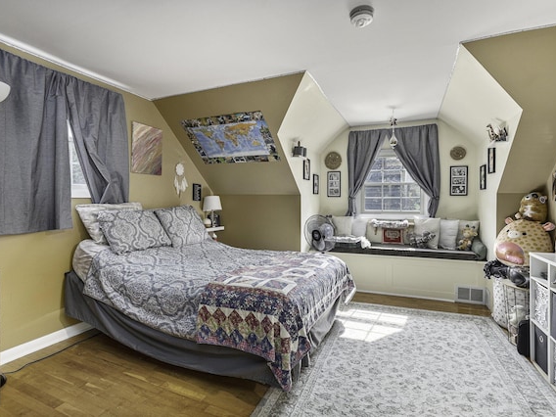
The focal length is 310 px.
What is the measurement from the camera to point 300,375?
2270mm

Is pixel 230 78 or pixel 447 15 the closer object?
pixel 447 15

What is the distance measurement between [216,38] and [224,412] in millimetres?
2569

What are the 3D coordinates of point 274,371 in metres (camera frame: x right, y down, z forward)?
(-0.02, 0.97, 1.88)

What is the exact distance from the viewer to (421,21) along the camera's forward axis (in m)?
2.17

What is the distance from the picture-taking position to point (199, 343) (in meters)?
2.07

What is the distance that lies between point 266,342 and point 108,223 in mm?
1900

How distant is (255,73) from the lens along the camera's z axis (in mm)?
3052

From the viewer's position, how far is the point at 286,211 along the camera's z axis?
4.45 metres

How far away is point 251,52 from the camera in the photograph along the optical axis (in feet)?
8.58

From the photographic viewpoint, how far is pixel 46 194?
2663 millimetres

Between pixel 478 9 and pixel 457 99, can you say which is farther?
pixel 457 99

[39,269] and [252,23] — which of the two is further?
[39,269]

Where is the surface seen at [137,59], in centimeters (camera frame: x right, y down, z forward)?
(-123, -130, 272)

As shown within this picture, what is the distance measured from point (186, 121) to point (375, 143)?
282cm

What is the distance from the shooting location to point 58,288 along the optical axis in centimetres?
282

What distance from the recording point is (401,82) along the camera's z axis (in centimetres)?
330

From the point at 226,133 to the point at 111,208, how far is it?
1.65m

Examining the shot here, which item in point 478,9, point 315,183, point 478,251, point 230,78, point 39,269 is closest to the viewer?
point 478,9

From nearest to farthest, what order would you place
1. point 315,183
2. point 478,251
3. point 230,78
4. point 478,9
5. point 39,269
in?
point 478,9 < point 39,269 < point 230,78 < point 478,251 < point 315,183

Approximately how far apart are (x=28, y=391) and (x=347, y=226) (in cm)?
405

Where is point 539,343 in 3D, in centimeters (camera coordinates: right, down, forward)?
(193, 99, 236)

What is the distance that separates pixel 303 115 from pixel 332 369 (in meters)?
2.73
